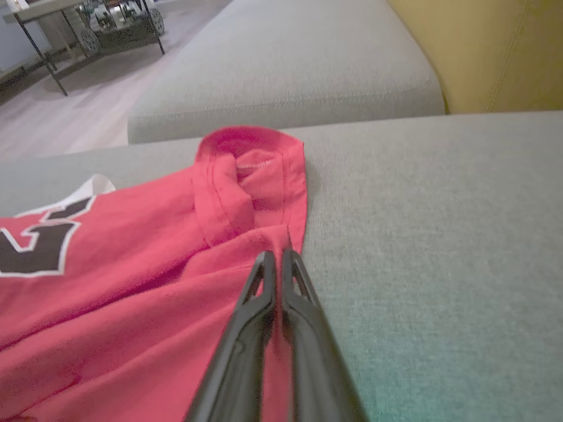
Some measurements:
* **point x=254, y=29 distance from lens:** 66.2 cm
* **point x=183, y=100 camera range:** 50.5 cm
* **spatial distance point x=162, y=43 to point x=373, y=206:** 273.2 cm
